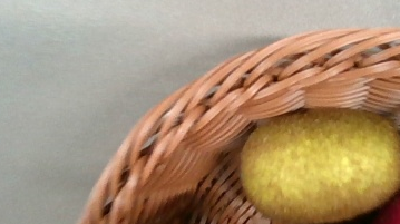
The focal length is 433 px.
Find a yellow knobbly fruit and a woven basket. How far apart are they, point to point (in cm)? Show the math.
Yellow knobbly fruit: at (323, 165), depth ~ 15.8 cm
Woven basket: at (181, 126), depth ~ 15.2 cm
Difference across the image ~ 5.3 cm
Depth difference = 15.8 - 15.2 = 0.6 cm
Total distance = sqrt(difference across the image**2 + depth difference**2) = sqrt(5.3**2 + 0.6**2) = 5.3 cm
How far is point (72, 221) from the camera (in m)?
0.239
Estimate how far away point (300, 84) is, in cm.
15.2
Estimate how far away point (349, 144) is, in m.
0.159
